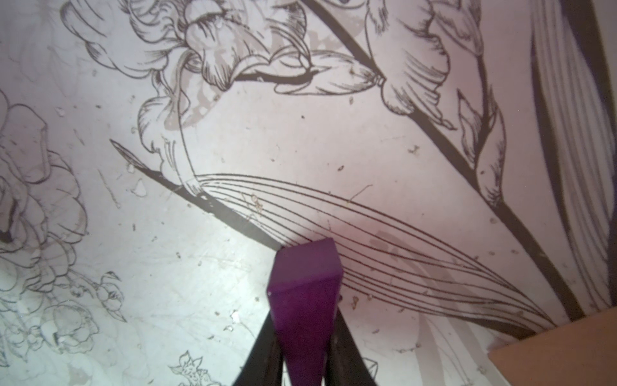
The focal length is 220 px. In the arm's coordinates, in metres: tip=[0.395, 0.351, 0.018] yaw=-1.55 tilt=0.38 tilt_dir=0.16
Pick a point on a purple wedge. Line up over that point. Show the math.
Purple wedge: at (305, 288)
Where the gripper would land: (304, 312)
Gap right in the picture ≈ 0.001 m
Gap up in the picture ≈ 0.023 m
Picture right, in the arm's axes = (cos(yaw), sin(yaw)) = (cos(-1.55), sin(-1.55)) = (0.021, -1.000)
Picture up, in the arm's axes = (-sin(yaw), cos(yaw)) = (1.000, 0.021)
Move = gap right · picture right + gap up · picture up = 0.001 · (0.021, -1.000) + 0.023 · (1.000, 0.021) = (0.023, -0.001) m
Goal = tip + move = (0.395, 0.351) + (0.023, -0.001) = (0.418, 0.350) m
Length of the move = √(0.023² + (-0.001)²) = 0.023 m
Lined up already (within 0.02 m)? 0.023 ≥ 0.02, so no
